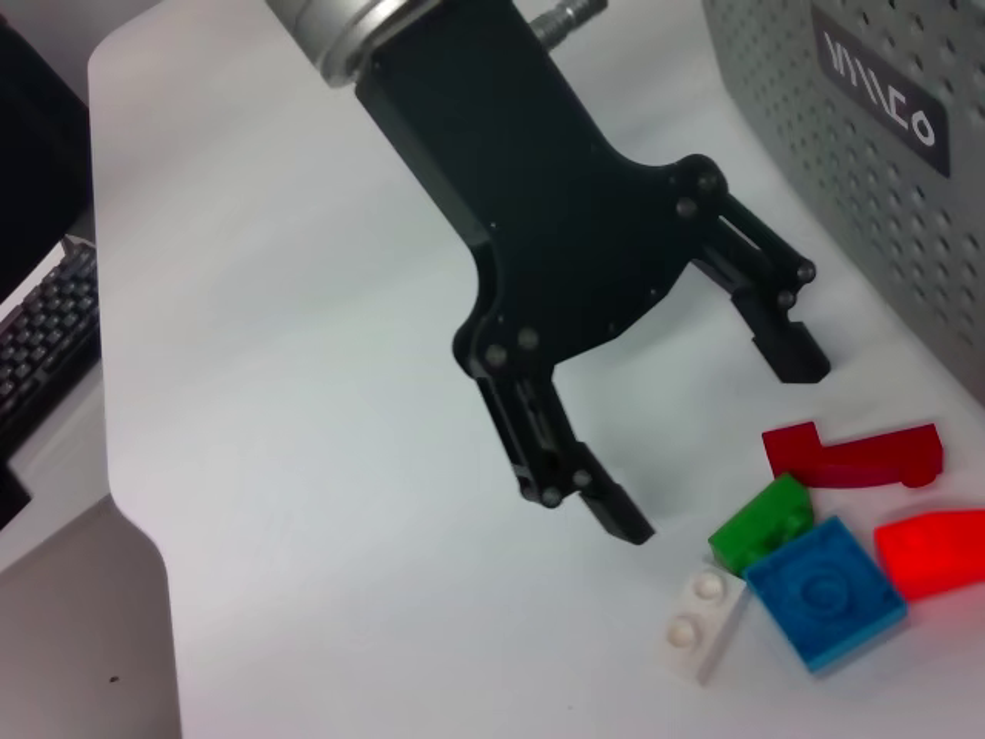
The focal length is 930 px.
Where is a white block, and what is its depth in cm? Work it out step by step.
Location: (702, 619)
Endpoints: (676, 673), (726, 572)
Span in the image = √((726 - 676)² + (673 - 572)²) = 113 px
Real span ≈ 3.3 cm
Distance = focal length · real span / span in the image = 930 · 3.3 / 113 = 27.2 cm
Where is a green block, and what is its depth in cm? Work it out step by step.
Location: (777, 514)
Endpoints: (719, 563), (807, 493)
Span in the image = √((807 - 719)² + (563 - 493)²) = 112 px
Real span ≈ 3.3 cm
Distance = focal length · real span / span in the image = 930 · 3.3 / 112 = 27.4 cm
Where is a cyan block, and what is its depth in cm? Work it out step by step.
Location: (822, 588)
Endpoints: (781, 625), (872, 559)
Span in the image = √((872 - 781)² + (625 - 559)²) = 112 px
Real span ≈ 3.1 cm
Distance = focal length · real span / span in the image = 930 · 3.1 / 112 = 25.7 cm
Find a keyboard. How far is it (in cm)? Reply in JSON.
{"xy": [50, 337], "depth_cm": 80.6}
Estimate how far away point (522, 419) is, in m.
0.239
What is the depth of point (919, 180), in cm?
23.0
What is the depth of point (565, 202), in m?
0.221
